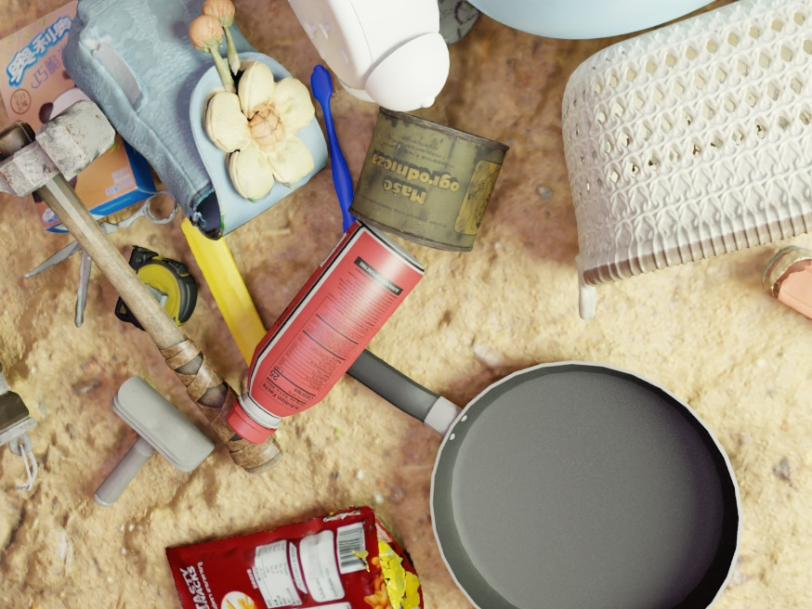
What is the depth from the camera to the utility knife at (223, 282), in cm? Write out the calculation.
Edges: (184, 219), (251, 360)
Real size across the line of sight ≈ 12.0 cm
Size in the image = √((251 − 184)² + (360 − 219)²) = 156 px
Focal length ≈ 850 px
Distance = focal length × real size / size in the image = 850 × 12.0 / 156 = 65.4 cm
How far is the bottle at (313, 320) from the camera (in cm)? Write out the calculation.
Edges: (392, 244), (241, 437)
Real size across the line of sight ≈ 17.6 cm
Size in the image = √((392 − 241)² + (437 − 244)²) = 245 px
Distance = focal length × real size / size in the image = 850 × 17.6 / 245 = 61.1 cm
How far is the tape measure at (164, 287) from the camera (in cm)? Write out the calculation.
Edges: (163, 256), (142, 329)
Real size across the line of sight ≈ 6.0 cm
Size in the image = √((163 − 142)² + (329 − 256)²) = 76 px
Distance = focal length × real size / size in the image = 850 × 6.0 / 76 = 67.1 cm
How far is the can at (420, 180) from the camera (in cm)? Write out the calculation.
Edges: (363, 163), (488, 202)
Real size across the line of sight ≈ 8.8 cm
Size in the image = √((488 − 363)² + (202 − 163)²) = 131 px
Distance = focal length × real size / size in the image = 850 × 8.8 / 131 = 57.1 cm
